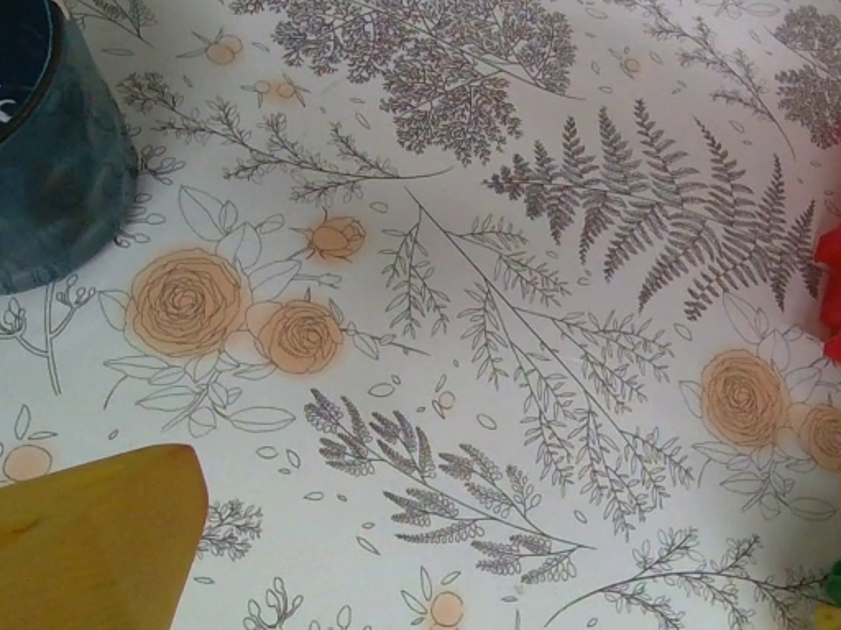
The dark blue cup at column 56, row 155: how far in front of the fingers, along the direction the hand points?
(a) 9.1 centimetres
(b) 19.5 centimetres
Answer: (a)
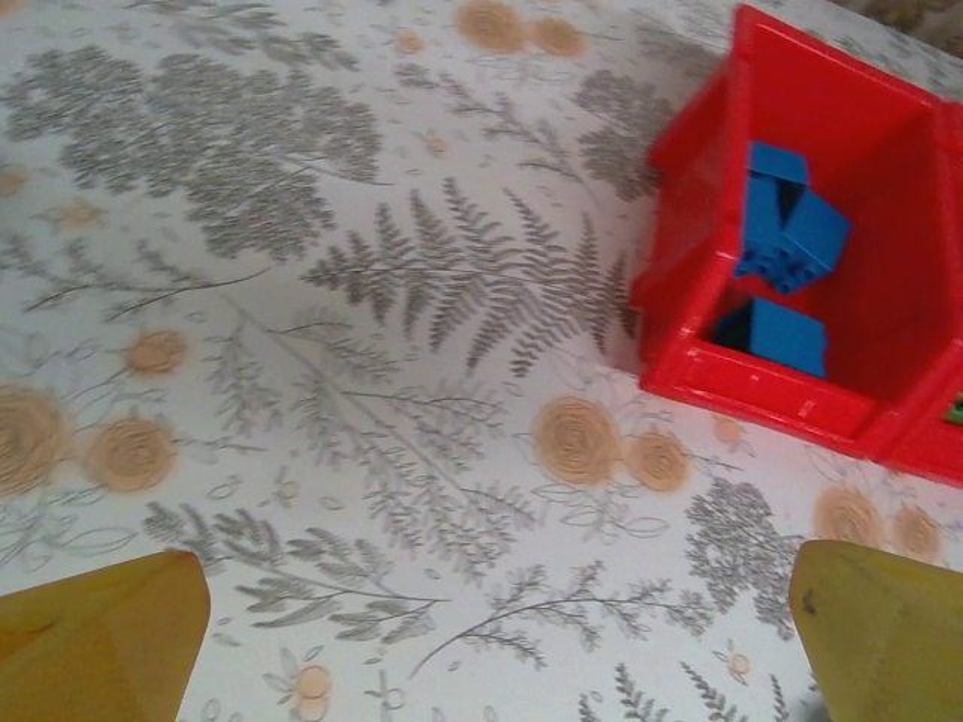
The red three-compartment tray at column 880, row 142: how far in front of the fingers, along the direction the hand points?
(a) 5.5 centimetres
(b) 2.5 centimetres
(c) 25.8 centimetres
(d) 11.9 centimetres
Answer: (c)
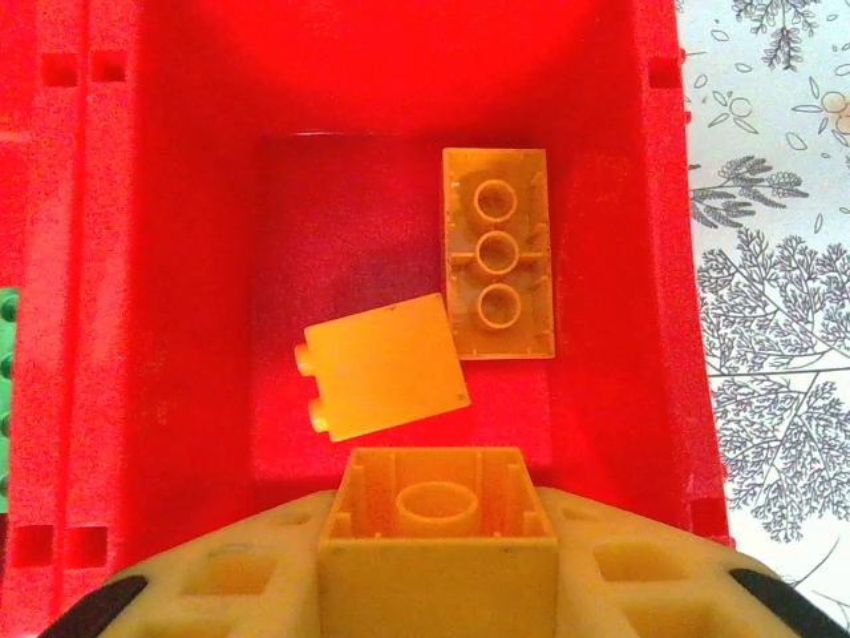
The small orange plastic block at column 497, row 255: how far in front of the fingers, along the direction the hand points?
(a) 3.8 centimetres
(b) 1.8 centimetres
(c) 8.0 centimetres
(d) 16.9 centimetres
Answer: (c)
